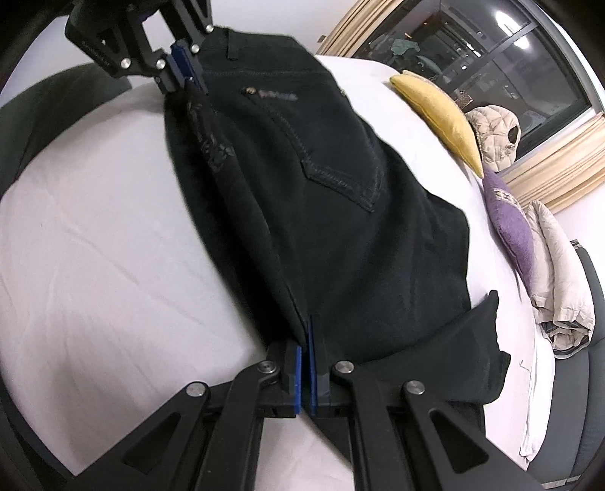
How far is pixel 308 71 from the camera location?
0.685 ft

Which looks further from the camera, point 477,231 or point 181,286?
point 477,231

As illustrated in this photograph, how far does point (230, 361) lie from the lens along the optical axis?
11.6 centimetres

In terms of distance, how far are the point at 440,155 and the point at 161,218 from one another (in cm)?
58.8

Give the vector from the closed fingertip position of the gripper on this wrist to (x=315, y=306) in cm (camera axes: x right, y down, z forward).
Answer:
(0.7, -0.8, 1.6)

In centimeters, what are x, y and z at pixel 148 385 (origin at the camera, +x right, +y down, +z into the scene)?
(-8.2, 6.6, 9.0)

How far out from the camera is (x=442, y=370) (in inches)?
6.81

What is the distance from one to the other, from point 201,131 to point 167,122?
0.139ft

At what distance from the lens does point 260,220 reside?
12.2 cm

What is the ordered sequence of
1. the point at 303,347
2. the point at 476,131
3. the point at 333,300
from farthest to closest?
the point at 476,131 > the point at 333,300 > the point at 303,347

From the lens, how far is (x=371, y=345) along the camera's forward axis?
15.6 cm

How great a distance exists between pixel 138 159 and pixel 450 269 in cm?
31.5

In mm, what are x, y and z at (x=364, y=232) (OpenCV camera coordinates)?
(48, -22, 180)

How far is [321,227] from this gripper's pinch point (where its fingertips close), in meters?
0.069

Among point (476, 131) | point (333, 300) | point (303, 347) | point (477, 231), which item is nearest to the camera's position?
point (303, 347)

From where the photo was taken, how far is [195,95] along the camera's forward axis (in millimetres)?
121

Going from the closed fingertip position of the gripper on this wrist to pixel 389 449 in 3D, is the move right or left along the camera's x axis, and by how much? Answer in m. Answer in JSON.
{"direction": "right", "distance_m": 0.021}

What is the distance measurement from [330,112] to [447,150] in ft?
1.761

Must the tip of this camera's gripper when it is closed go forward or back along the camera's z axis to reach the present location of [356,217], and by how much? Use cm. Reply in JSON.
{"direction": "forward", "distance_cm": 4.9}

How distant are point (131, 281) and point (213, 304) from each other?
0.049 metres

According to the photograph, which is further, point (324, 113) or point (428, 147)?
point (428, 147)

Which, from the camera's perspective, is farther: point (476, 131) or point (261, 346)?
point (476, 131)

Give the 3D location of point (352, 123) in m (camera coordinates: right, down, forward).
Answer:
(0.052, -0.143, 0.209)

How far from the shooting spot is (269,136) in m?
0.151

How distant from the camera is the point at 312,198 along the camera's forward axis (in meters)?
0.162

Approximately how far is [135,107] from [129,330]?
16.5 cm

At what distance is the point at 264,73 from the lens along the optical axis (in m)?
0.176
